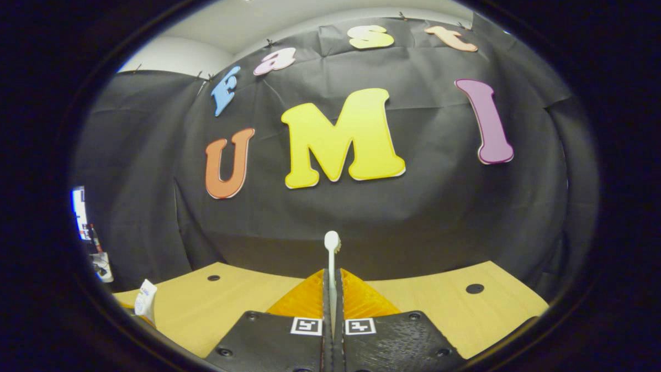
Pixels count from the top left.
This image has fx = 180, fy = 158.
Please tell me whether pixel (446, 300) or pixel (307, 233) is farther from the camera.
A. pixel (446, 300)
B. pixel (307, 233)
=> B
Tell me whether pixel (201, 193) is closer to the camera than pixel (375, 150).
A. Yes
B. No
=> B
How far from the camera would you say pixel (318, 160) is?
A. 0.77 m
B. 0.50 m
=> B
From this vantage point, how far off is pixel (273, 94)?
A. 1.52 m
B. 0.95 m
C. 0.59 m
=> C
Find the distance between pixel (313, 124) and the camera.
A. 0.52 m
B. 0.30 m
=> A
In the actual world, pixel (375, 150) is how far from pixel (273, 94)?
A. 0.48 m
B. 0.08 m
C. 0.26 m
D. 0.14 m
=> A
